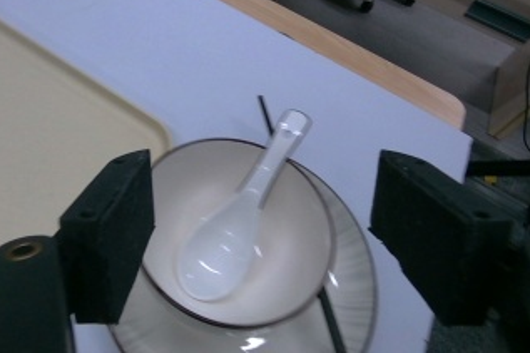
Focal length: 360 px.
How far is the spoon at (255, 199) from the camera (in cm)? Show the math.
Actual span ≈ 13.1 cm
Opposite edges: (192, 294), (309, 119)
Span in pixels = √((309 - 192)² + (294 - 119)²) = 211 px
Depth = focal length × actual span / span in pixels = 360 × 13.1 / 211 = 22.4 cm
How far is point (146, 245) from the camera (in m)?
0.092
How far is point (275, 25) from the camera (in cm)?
48.6
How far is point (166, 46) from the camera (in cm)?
39.2
